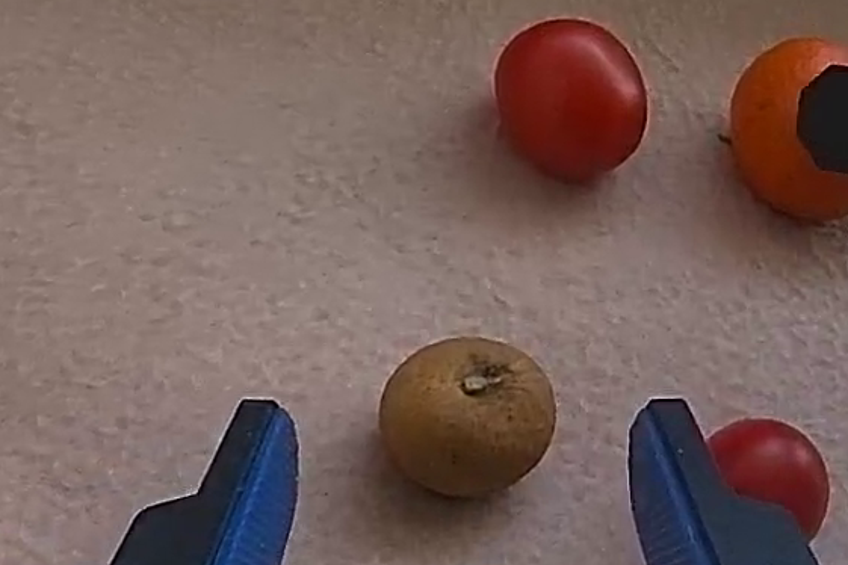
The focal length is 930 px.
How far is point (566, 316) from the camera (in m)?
0.169
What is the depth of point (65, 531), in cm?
11.8
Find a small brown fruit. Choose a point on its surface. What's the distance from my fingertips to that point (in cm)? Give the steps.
Where the fingertips would meet: pixel (463, 425), depth ≈ 13.1 cm
Small brown fruit: pixel (469, 410), depth ≈ 13.0 cm
Ahead = object depth - fingertip depth = 13.0 - 13.1 = -0.1 cm
Right of the fingertips ≈ 0.1 cm
Down from the fingertips ≈ -0.2 cm
Distance = sqrt(ahead^2 + right^2 + down^2) = sqrt((-0.1)^2 + 0.1^2 + (-0.2)^2) = 0.2 cm
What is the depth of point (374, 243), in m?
0.167
